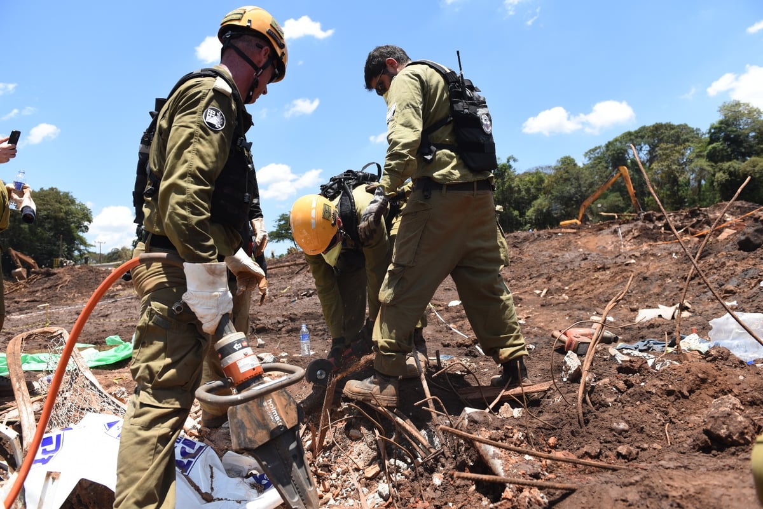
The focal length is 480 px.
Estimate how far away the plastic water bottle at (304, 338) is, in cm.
488.7
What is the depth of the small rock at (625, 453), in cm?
206.4
